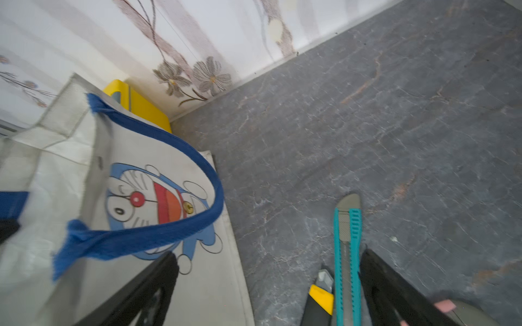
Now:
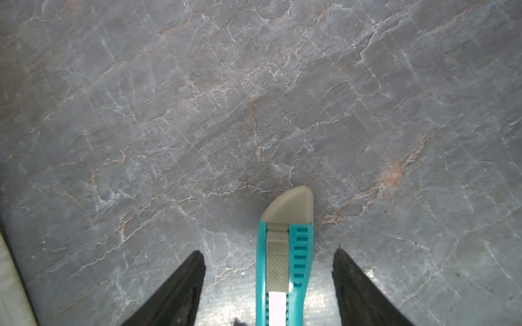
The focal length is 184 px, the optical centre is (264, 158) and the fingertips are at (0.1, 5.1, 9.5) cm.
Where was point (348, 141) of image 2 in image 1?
[375, 176]
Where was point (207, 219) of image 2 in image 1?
[307, 211]
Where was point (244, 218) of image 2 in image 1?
[325, 210]
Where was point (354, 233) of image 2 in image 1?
[384, 218]
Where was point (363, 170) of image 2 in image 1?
[385, 188]
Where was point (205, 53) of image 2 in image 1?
[307, 142]
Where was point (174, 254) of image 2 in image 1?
[290, 229]
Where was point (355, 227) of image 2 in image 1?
[384, 215]
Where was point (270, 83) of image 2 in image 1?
[336, 153]
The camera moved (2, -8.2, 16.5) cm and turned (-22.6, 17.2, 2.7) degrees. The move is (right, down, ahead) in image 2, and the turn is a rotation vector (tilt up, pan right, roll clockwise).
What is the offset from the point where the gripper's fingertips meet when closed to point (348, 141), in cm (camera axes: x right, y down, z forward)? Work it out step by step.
In image 1: (375, 176)
Lens distortion: small, but non-square pixels can throw off triangulation
Depth ≈ 11.9 cm
Right of the camera = (x - centre x) * depth / focal length = (348 - 264) * 11.9 / 184 = 5.4 cm
Down from the camera = (y - centre y) * depth / focal length = (141 - 158) * 11.9 / 184 = -1.1 cm
From the fingertips = (right, down, depth) - fingertips = (5.4, -1.1, 11.9) - (0.1, 5.1, 9.5) = (5.3, -6.2, 2.4) cm
Between the fingers? no
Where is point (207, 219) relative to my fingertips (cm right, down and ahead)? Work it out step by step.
In image 1: (307, 211)
Lens distortion: small
Corrected for the turn = (307, 211) rotated by (22.6, -17.2, -2.7) degrees = (250, 135)
Parallax in y = 135 - 219 = -84 px
Pixels from centre = 135 - 158 = -23 px
Depth = (focal length * move down - pixels from centre * move ahead) / parallax = (184 * (-8.2) - (-23) * 16.5) / (-84) = (-1508.8 - (-379.5)) / (-84) = -1129.3 / (-84) = 13.4 cm
Right of the camera ≈ -4.2 cm
Down from the camera ≈ 4.2 cm
From the fingertips = (right, down, depth) - fingertips = (-4.2, 4.2, 13.4) - (0.1, 5.1, 9.5) = (-4.3, -0.9, 3.9) cm
Between the fingers? no
